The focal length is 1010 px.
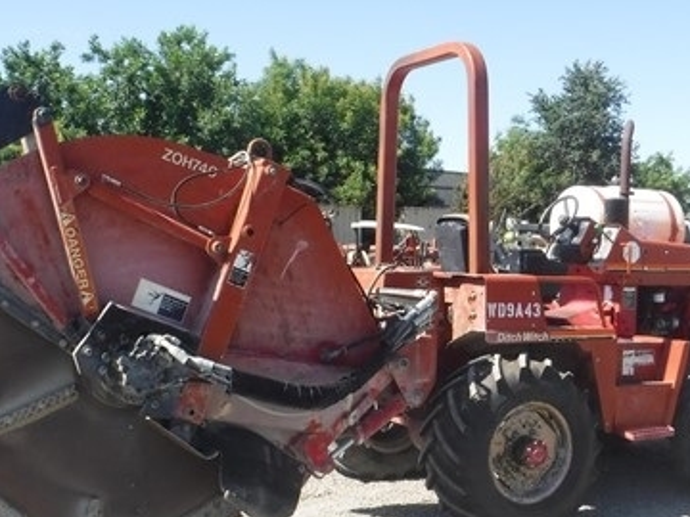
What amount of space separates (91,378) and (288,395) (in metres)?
1.09

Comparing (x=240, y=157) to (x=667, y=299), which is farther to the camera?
(x=667, y=299)

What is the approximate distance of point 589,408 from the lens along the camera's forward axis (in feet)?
20.8

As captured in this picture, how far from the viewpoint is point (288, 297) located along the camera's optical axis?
18.8ft

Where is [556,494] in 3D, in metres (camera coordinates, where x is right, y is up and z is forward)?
(1.27, -1.42, 5.95)

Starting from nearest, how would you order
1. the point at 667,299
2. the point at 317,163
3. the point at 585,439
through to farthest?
the point at 585,439, the point at 667,299, the point at 317,163

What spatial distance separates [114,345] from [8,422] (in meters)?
0.63

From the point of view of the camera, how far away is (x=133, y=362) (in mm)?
4941

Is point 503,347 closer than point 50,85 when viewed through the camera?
Yes

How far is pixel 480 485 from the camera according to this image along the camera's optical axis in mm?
5669

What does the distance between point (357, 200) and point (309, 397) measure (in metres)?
26.1

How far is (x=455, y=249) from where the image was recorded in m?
6.80

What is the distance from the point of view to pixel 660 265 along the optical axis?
7227 millimetres

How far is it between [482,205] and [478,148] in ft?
1.12

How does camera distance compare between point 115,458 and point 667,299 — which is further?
point 667,299

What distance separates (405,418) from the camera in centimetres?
616

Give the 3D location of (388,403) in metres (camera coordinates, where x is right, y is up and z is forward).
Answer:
(0.25, -0.85, 5.86)

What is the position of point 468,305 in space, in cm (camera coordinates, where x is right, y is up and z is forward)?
(76, -29, 613)

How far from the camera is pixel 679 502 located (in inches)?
264

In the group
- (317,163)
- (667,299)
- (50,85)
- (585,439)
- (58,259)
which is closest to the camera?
(58,259)

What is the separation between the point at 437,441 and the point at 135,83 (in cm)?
2379

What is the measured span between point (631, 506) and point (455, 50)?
319cm

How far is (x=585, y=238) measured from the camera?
6.79 metres
